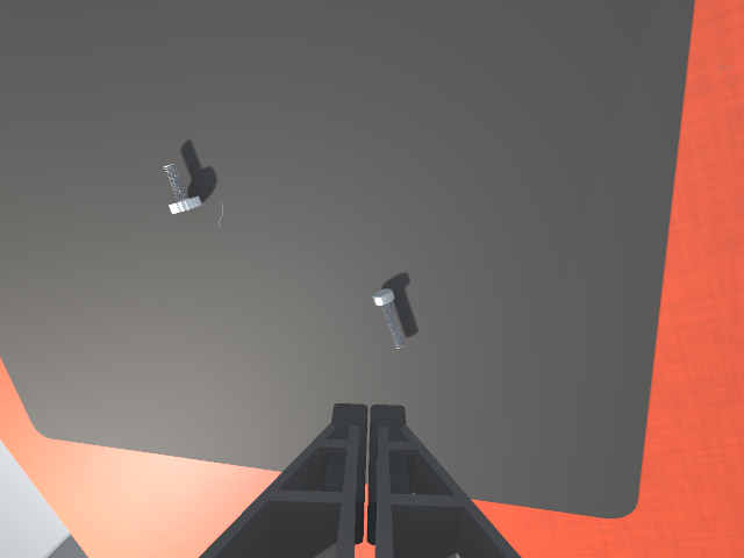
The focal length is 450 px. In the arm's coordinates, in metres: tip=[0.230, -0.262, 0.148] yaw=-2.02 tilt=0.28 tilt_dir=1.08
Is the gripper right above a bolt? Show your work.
Bolt: pixel (390, 314)
Spot straight below the gripper: (439, 265)
Error right in the picture ≈ -0.020 m
Error up in the picture ≈ -0.025 m
Picture right, in the arm's axes = (cos(yaw), sin(yaw)) = (cos(-2.02), sin(-2.02)) = (-0.434, -0.901)
Picture up, in the arm's axes = (-sin(yaw), cos(yaw)) = (0.901, -0.434)
Move = error right × picture right + error up × picture up = -0.020 × (-0.434, -0.901) + (-0.025) × (0.901, -0.434) = (-0.014, 0.029) m
Target = tip + move = (0.230, -0.262) + (-0.014, 0.029) = (0.216, -0.233) m
Distance to move = √((-0.014)² + 0.029²) = 0.032 m
Lined up (within 0.02 m)? 0.032 ≥ 0.02, so no
